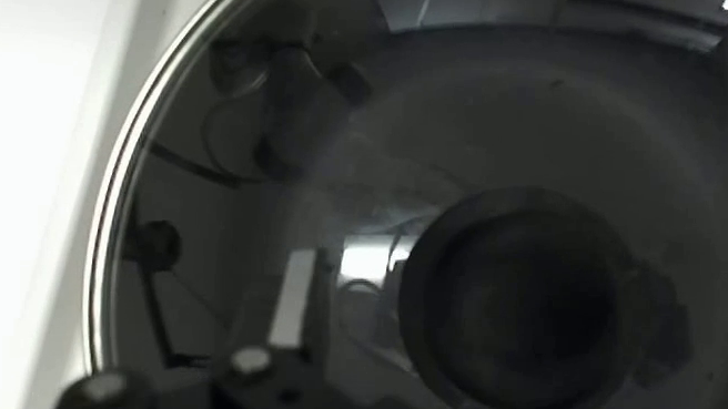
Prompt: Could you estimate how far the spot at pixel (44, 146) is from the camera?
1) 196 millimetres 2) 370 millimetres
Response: 2

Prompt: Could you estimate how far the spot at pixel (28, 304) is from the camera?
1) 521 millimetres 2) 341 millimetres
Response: 2

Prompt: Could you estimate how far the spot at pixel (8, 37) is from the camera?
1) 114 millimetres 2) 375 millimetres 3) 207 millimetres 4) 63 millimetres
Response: 2

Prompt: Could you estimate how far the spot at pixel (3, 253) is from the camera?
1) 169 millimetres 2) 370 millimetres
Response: 2

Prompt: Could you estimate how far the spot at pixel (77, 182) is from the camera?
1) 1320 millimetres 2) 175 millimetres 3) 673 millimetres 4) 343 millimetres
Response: 4

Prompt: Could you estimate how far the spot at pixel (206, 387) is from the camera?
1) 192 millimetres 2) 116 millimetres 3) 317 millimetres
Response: 2

